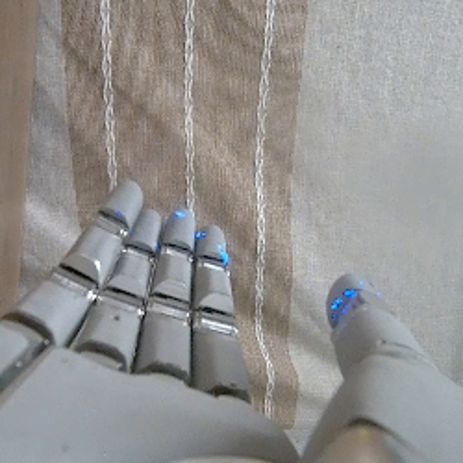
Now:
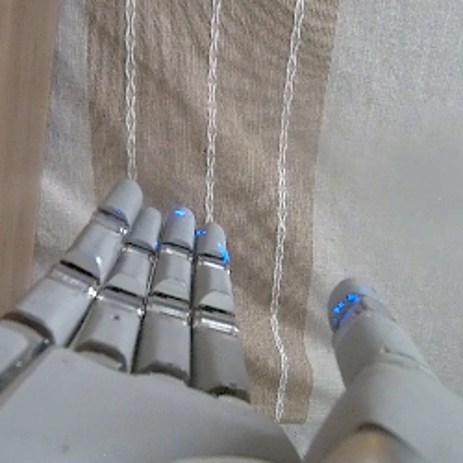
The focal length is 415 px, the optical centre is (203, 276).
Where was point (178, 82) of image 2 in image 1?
[155, 105]
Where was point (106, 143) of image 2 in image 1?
[87, 166]
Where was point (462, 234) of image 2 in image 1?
[433, 238]
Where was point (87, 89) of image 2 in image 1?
[67, 115]
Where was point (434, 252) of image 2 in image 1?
[408, 256]
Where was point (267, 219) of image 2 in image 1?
[247, 232]
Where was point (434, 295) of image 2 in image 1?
[410, 297]
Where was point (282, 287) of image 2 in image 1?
[264, 297]
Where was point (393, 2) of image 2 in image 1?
[357, 23]
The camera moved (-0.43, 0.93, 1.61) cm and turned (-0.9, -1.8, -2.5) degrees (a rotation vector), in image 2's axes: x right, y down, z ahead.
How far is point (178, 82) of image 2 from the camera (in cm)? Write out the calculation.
Match in image 1: (155, 105)
Lens distortion: small, but non-square pixels can throw off triangulation
Depth by eye ≈ 51.5 cm
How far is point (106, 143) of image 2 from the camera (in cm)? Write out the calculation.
Match in image 1: (87, 166)
Lens distortion: small, but non-square pixels can throw off triangulation
Depth by eye ≈ 52.0 cm
